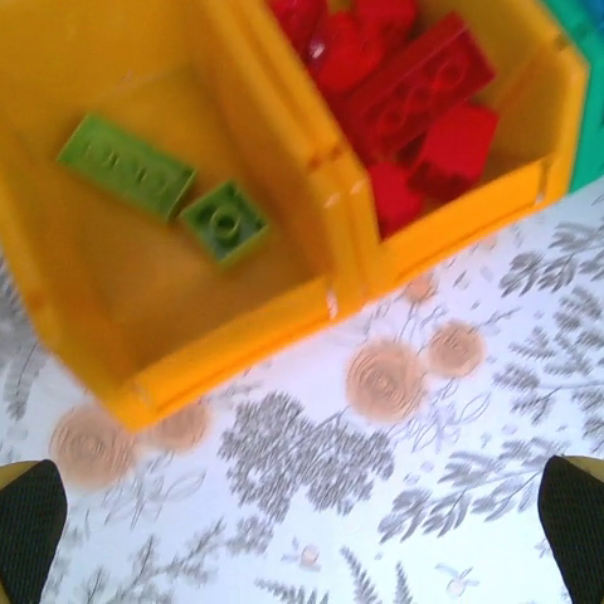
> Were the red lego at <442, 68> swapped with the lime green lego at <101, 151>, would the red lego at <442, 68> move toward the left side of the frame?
Yes
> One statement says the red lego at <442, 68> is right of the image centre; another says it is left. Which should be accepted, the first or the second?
The first
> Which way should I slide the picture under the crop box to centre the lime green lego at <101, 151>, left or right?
Right
